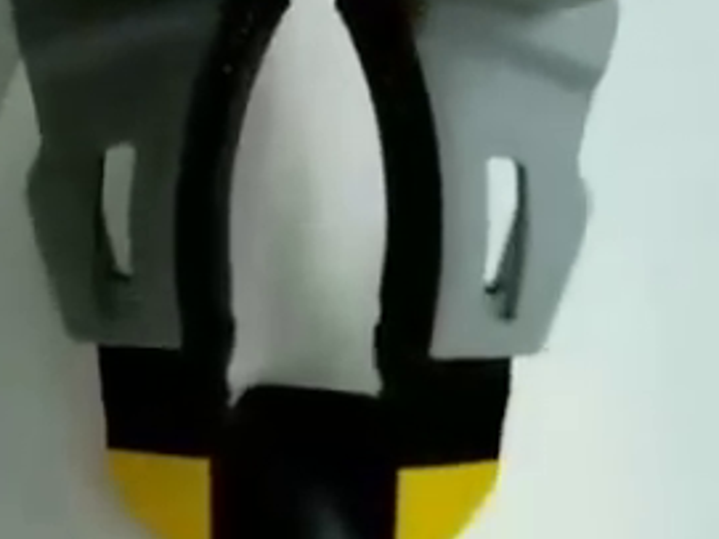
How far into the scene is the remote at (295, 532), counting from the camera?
Approx. 0.117 m

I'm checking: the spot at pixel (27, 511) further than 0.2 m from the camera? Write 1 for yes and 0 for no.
0

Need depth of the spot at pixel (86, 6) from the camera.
Approx. 0.067 m

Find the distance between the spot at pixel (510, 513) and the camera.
Approx. 0.140 m

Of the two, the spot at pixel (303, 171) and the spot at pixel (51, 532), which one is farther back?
The spot at pixel (303, 171)

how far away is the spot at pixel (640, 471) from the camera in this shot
Approx. 0.149 m

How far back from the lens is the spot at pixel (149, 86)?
Approx. 0.074 m

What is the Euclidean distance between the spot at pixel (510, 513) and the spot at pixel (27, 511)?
Approx. 0.134 m

